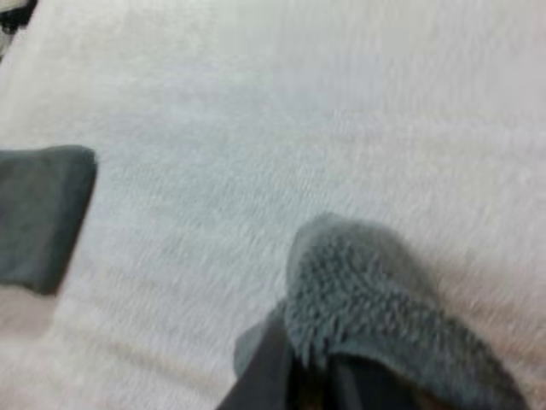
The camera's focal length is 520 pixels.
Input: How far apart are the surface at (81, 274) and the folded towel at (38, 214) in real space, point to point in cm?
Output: 7.7
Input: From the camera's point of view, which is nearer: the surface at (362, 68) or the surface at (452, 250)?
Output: surface at (452, 250)
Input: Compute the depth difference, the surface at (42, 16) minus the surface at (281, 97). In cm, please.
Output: 17.5
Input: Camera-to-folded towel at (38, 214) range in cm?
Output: 51.8
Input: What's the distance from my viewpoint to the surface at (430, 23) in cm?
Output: 45.0
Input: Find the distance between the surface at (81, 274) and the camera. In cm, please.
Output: 50.1
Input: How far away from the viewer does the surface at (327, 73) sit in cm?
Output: 47.7
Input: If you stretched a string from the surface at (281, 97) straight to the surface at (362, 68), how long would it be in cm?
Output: 7.8
